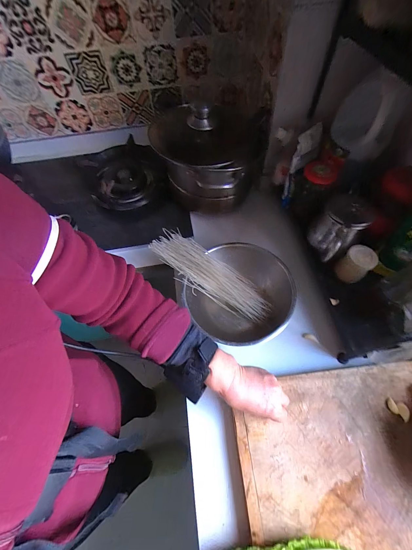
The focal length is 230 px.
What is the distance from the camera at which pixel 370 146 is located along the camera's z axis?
48.8 cm

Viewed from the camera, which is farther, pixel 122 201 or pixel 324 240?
pixel 122 201

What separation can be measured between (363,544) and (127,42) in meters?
1.105

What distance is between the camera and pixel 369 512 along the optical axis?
332mm

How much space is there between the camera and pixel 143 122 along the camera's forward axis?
0.775 m

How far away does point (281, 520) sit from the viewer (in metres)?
0.330

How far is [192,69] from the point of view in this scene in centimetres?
67.7

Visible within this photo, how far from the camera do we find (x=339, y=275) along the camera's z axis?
479 millimetres

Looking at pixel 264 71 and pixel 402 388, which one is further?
pixel 264 71

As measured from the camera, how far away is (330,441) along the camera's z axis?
37.3 centimetres

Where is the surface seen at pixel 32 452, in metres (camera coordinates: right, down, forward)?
(-0.125, 0.127, 0.164)

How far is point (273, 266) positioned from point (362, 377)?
262 mm

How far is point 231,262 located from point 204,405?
297 mm

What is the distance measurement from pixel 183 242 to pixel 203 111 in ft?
0.899

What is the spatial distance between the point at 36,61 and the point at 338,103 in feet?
2.567

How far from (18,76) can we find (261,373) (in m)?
0.975

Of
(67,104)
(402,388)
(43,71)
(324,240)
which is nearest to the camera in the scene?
(402,388)

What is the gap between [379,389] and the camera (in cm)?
40.5

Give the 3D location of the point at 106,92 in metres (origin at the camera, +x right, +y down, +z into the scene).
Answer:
(-0.300, -0.552, 0.692)

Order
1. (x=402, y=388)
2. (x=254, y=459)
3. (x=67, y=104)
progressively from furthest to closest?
(x=67, y=104) > (x=402, y=388) > (x=254, y=459)

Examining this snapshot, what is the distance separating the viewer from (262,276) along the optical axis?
0.523 meters

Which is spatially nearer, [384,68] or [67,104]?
[384,68]

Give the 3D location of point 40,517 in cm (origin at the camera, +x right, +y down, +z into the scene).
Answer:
(-15.6, 22.8, 21.5)
